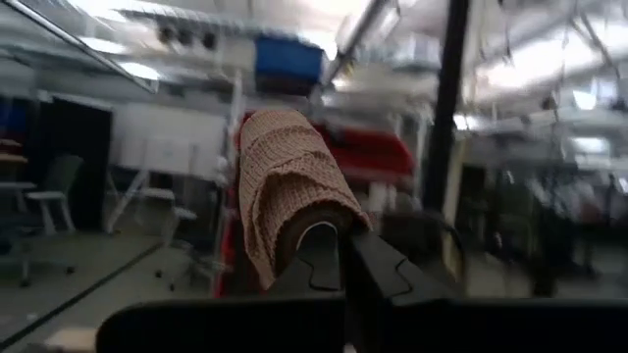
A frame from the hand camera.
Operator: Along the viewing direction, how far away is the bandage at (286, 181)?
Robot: The bandage at (286, 181) lies at roughly 0.11 m from the camera.
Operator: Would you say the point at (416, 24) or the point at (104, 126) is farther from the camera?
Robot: Between the point at (104, 126) and the point at (416, 24), the one that lies farther from the camera is the point at (104, 126).
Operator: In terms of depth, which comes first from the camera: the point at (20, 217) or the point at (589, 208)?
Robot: Of the point at (20, 217) and the point at (589, 208), the camera is closer to the point at (20, 217).
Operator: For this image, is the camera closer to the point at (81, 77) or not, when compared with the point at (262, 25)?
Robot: no
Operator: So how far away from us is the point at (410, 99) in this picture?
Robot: The camera sees the point at (410, 99) at a depth of 4.34 m.
